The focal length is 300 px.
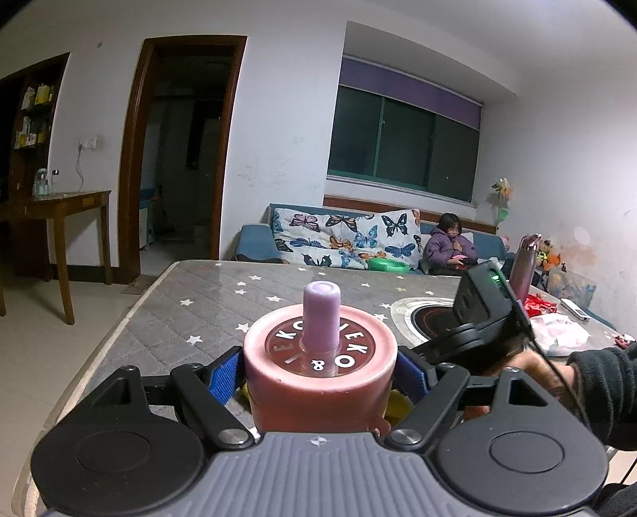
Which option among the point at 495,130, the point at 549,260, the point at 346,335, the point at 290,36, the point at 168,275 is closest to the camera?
the point at 346,335

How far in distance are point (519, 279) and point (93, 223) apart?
2.61 metres

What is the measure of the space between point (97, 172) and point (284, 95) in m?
1.56

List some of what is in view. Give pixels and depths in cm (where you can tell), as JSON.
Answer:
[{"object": "induction hob", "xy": [422, 318], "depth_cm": 52.0}, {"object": "pink bottle", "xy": [524, 263], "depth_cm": 56.2}, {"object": "sofa", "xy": [339, 239], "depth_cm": 203.8}, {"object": "pink container", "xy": [321, 378], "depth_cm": 9.7}, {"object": "dark sleeve", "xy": [597, 382]}, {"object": "lilac spout", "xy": [321, 316], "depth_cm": 10.5}]

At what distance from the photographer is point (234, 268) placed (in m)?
0.66

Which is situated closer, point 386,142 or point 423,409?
point 423,409

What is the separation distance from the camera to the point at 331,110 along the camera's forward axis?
78.10 inches

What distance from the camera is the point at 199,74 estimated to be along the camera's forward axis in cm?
250.3

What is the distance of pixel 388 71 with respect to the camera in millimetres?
2486

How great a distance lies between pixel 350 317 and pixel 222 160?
2133 millimetres

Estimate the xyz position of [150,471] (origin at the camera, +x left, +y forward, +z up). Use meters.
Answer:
(0.035, 0.044, -0.039)

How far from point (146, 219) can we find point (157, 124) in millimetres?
1400

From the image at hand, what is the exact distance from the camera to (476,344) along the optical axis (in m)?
0.18

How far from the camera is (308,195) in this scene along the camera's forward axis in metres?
2.18

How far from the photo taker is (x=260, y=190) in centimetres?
208.1

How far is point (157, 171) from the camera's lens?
11.272 ft

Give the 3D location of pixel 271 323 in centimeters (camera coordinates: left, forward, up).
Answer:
(2.1, 12.4, -1.8)

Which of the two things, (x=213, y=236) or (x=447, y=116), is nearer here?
(x=213, y=236)
